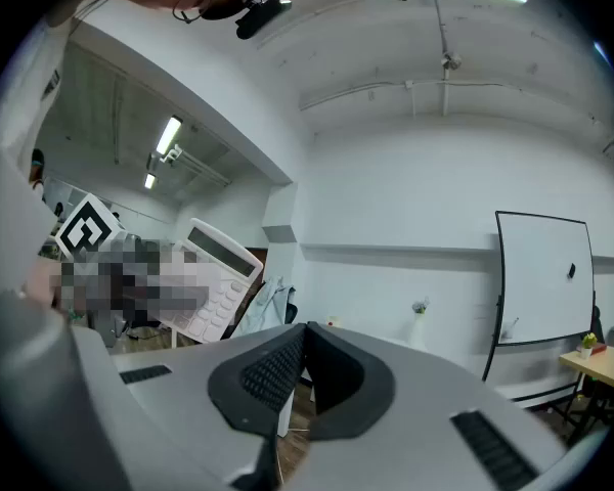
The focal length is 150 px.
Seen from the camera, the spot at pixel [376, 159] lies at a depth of 1.41 metres.
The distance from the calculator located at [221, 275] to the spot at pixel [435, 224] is 1.39 metres.
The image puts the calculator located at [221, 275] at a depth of 0.18 metres.
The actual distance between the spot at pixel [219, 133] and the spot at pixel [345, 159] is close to 1.31 metres.
